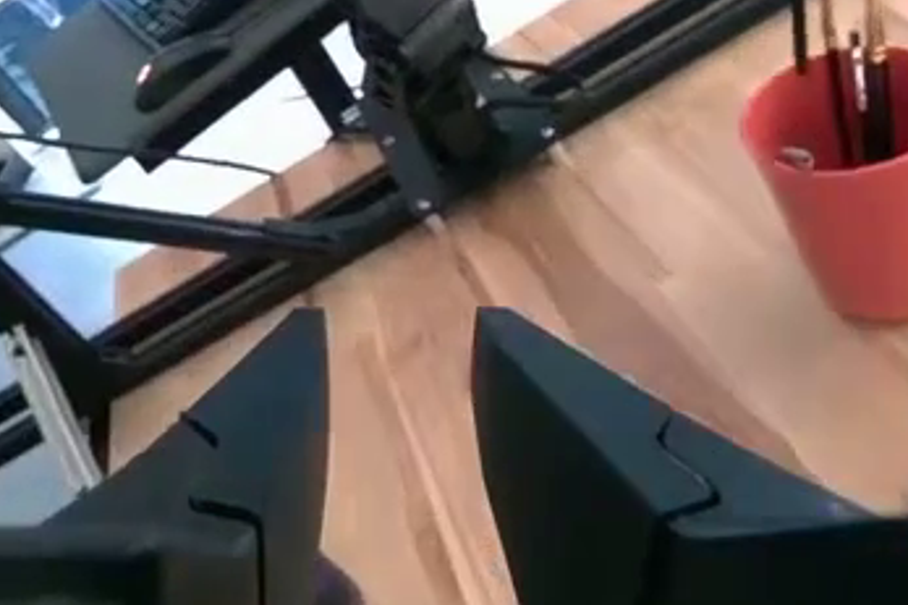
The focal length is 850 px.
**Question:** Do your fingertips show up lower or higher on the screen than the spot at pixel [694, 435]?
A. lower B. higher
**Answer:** B.

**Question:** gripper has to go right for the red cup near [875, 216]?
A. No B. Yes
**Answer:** B.

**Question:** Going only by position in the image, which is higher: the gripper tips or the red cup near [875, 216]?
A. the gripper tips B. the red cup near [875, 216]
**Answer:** B.

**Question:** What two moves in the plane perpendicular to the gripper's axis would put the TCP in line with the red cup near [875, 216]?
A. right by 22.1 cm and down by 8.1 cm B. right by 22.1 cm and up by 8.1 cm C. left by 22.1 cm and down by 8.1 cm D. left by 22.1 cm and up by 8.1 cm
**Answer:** A.

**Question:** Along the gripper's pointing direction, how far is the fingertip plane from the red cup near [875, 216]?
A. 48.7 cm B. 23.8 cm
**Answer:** B.

